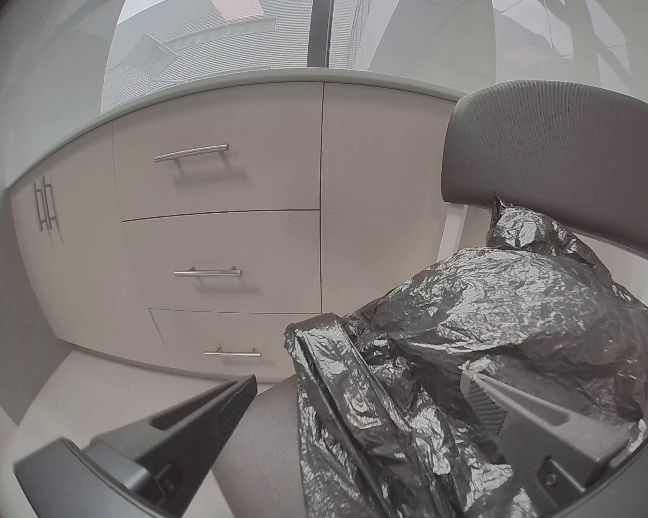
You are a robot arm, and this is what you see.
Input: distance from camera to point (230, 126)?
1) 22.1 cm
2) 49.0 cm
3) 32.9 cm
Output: 3
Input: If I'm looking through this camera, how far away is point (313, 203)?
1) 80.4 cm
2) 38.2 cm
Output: 2
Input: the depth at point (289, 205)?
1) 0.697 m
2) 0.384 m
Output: 2
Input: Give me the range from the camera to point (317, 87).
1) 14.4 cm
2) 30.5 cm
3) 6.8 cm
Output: 2
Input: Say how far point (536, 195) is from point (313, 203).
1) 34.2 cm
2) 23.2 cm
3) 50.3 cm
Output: 1
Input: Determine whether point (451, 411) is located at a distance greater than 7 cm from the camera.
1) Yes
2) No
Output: 1
